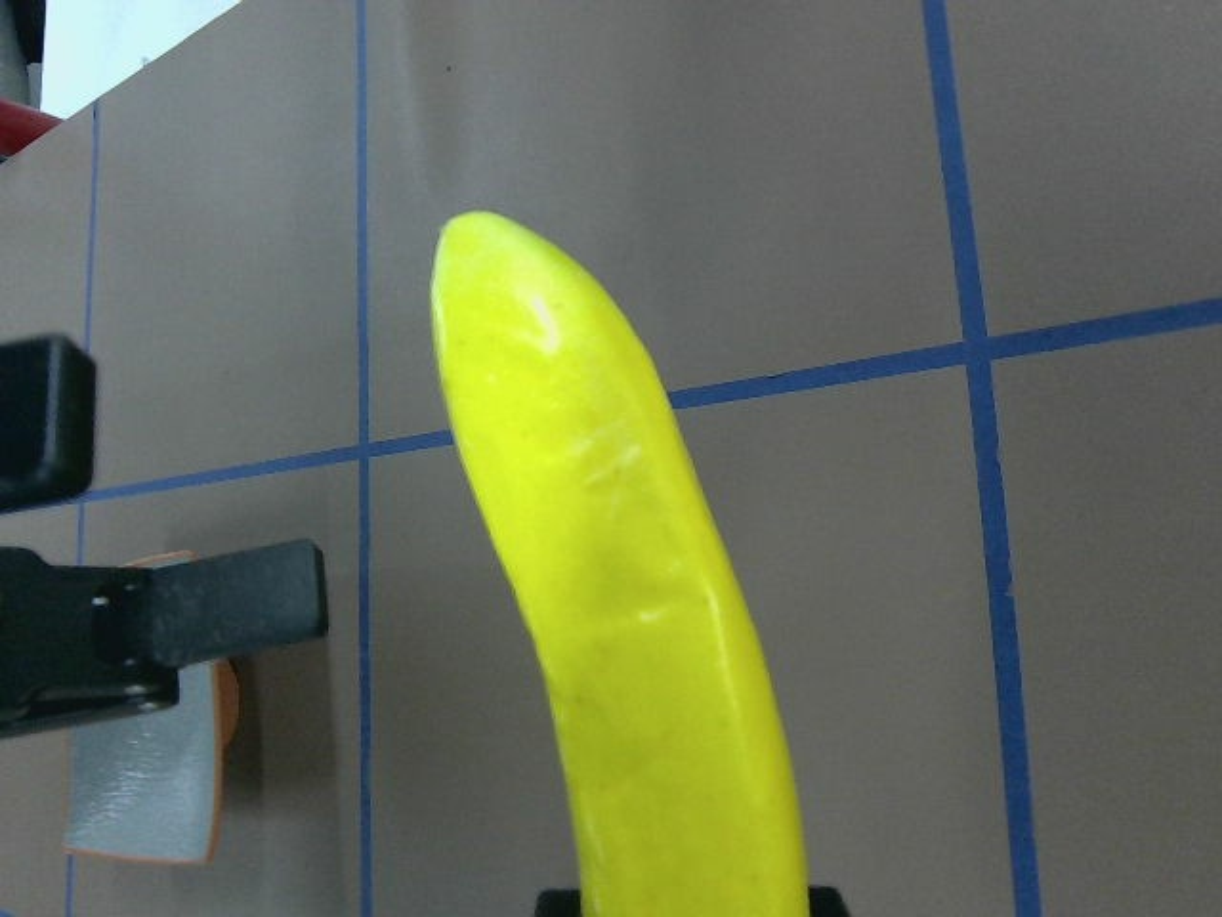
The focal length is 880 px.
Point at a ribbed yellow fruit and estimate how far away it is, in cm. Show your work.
Location: (566, 430)
Endpoints: (516, 597), (720, 541)
Size in pixels = √((720 - 516)² + (597 - 541)²) = 212 px
Actual size ≈ 3.7 cm
Distance = focal length · actual size / size in pixels = 880 · 3.7 / 212 = 15.4 cm
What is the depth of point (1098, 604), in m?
0.350
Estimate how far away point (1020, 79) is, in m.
0.383
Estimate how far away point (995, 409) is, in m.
0.378
